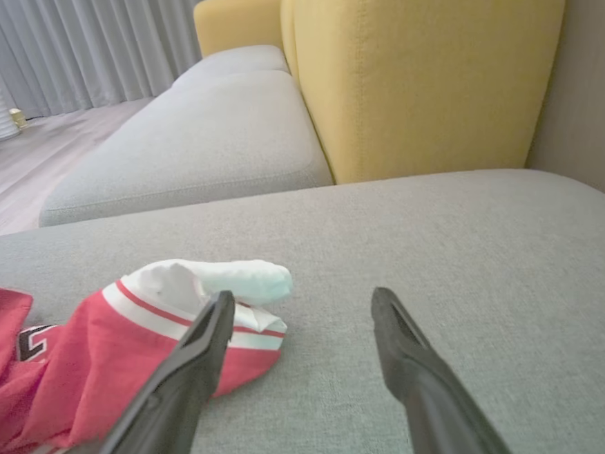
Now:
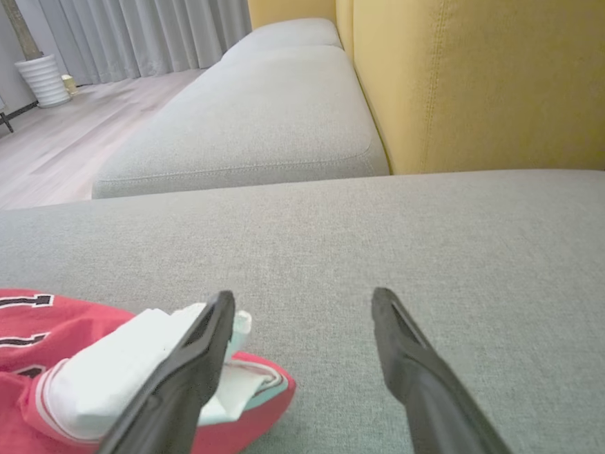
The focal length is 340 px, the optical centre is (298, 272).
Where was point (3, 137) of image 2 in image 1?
out of view
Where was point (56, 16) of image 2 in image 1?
[1, 50]
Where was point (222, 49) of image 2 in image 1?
[173, 77]
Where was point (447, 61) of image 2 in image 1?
[368, 80]
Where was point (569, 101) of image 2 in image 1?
[481, 109]
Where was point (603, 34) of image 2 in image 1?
[503, 48]
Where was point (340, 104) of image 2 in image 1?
[283, 124]
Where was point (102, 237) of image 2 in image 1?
[44, 262]
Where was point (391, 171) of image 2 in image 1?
[334, 181]
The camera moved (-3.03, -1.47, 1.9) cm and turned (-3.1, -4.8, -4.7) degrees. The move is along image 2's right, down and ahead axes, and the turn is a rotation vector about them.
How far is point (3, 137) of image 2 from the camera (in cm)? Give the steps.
Same point in image 1: out of view, so can't triangulate
Depth by eye ≈ 230.5 cm
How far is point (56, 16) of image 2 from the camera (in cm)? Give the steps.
Same point in image 1: (1, 50)
Lens distortion: too large to triangulate
Depth by eye ≈ 312.4 cm
